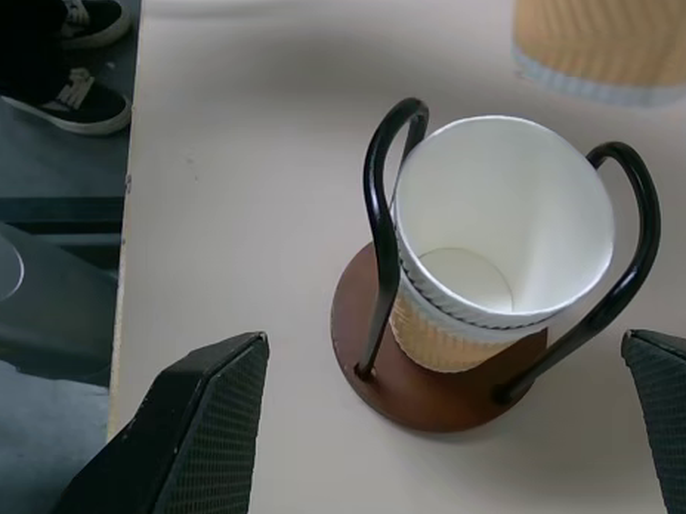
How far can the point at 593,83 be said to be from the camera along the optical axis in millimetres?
155

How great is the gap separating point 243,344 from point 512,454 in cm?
20.7

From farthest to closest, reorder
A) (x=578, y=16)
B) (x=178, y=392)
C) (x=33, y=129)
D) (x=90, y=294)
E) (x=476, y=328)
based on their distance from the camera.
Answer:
1. (x=33, y=129)
2. (x=90, y=294)
3. (x=476, y=328)
4. (x=578, y=16)
5. (x=178, y=392)

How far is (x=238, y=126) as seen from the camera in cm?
33.6

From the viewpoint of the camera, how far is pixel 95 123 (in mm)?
1247

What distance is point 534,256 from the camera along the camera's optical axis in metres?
0.234

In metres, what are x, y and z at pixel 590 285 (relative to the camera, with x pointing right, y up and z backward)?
(0.079, -0.009, -0.180)

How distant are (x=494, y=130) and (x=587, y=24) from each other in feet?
0.197

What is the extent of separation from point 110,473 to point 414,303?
0.150 metres

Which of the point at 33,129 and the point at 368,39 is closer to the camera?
the point at 368,39

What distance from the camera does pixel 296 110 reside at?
0.342m

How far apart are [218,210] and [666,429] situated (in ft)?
0.853

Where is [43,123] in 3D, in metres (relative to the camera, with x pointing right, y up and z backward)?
(-0.626, 0.280, -1.293)

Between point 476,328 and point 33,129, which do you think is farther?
point 33,129

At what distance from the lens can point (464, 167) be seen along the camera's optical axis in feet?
0.717

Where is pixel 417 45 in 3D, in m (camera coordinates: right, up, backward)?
(0.047, 0.130, -0.364)

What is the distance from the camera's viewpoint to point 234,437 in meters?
0.084

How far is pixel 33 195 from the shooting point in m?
1.220

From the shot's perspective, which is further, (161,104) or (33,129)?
(33,129)

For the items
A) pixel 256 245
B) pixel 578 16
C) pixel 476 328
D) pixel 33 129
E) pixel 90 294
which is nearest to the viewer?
pixel 578 16

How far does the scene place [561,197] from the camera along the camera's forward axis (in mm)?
209

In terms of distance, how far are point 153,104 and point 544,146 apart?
0.744 ft

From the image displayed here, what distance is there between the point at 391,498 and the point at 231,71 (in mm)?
251
